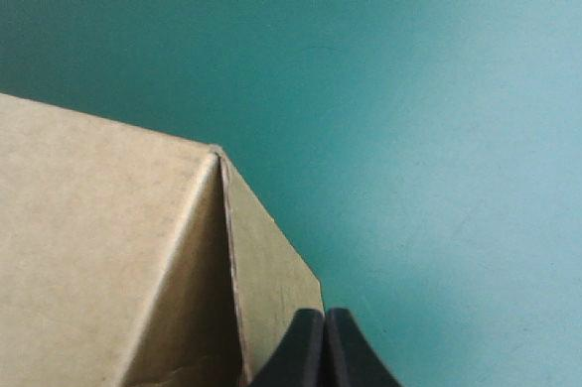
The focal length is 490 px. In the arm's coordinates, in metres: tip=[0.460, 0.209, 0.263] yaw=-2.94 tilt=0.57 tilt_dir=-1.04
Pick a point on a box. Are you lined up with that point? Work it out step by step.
Box: pixel (153, 285)
Spot straight below the gripper: (377, 320)
Gap right in the picture ≈ -0.038 m
Gap up in the picture ≈ 0.013 m
Picture right, in the arm's axes = (cos(yaw), sin(yaw)) = (cos(-2.94), sin(-2.94)) = (-0.980, -0.200)
Picture up, in the arm's axes = (-sin(yaw), cos(yaw)) = (0.200, -0.980)
Move = gap right · picture right + gap up · picture up = -0.038 · (-0.980, -0.200) + 0.013 · (0.200, -0.980) = (0.040, -0.005) m
Goal = tip + move = (0.460, 0.209) + (0.040, -0.005) = (0.500, 0.204) m
Length of the move = √(0.040² + (-0.005)²) = 0.040 m
Lined up (within 0.02 m)? 0.040 ≥ 0.02, so no
